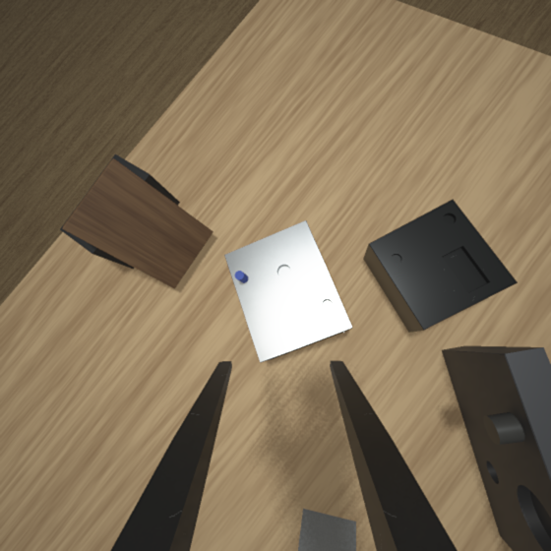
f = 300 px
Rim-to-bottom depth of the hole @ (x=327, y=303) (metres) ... 0.015
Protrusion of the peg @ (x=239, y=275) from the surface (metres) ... 0.016
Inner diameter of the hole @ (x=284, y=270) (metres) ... 0.014
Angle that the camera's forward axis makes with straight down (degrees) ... 17
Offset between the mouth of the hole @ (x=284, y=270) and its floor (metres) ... 0.008
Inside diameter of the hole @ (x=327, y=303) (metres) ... 0.010
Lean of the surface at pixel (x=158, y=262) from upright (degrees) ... 38
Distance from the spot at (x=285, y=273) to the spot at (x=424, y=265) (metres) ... 0.127
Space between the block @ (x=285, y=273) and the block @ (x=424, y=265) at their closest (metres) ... 0.045
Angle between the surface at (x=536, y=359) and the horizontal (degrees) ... 0
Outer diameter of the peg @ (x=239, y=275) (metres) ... 0.009
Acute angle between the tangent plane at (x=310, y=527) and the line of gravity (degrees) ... 44
